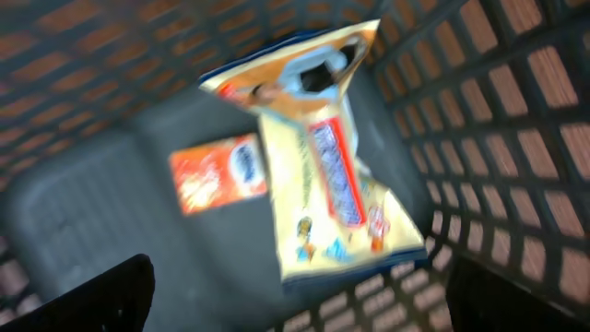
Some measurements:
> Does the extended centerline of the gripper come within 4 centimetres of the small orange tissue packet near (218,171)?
No.
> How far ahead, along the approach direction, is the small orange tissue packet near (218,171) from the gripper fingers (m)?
0.159 metres.
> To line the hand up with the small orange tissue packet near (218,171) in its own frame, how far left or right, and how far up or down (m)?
0.066 metres left, then 0.044 metres down.
